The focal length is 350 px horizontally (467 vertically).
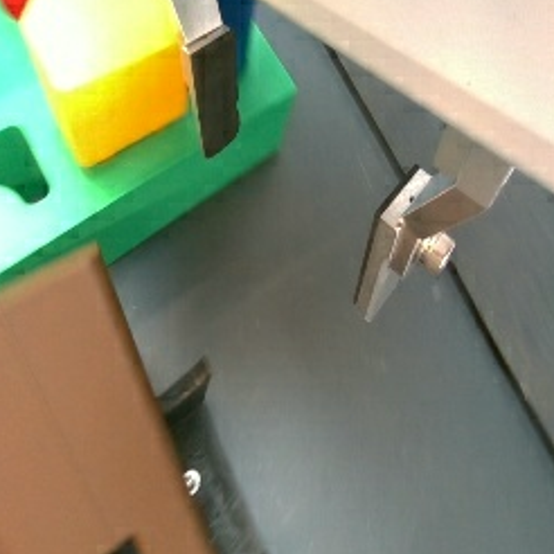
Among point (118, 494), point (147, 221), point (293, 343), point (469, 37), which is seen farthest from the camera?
point (293, 343)

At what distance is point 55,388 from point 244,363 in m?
0.129

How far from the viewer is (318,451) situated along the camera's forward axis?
222mm

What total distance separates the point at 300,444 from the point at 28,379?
0.158m

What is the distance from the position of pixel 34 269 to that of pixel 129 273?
0.186 ft

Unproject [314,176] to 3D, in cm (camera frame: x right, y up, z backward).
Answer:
(3.0, 6.0, -28.3)

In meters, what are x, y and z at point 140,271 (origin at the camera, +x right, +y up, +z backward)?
(-0.089, 0.003, -0.227)

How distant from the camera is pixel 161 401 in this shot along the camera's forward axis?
0.491ft

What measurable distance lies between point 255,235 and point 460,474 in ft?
0.619

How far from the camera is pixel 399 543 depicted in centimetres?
21.9

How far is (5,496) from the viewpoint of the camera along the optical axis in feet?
0.348

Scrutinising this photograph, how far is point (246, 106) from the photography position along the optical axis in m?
0.223

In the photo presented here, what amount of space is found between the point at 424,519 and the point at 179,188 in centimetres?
22.3

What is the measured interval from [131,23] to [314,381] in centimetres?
18.3

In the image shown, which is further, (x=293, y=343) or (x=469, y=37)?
(x=293, y=343)

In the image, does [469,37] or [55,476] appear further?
[55,476]

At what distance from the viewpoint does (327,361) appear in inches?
9.49

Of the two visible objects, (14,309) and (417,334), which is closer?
(14,309)

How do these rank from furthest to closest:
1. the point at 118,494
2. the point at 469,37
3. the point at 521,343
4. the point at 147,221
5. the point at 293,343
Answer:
the point at 521,343
the point at 293,343
the point at 147,221
the point at 118,494
the point at 469,37

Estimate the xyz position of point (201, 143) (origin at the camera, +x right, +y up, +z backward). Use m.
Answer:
(-0.035, 0.047, -0.162)

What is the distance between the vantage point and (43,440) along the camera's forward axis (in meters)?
0.108

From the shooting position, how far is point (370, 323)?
0.258m

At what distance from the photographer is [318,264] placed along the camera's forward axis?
261mm
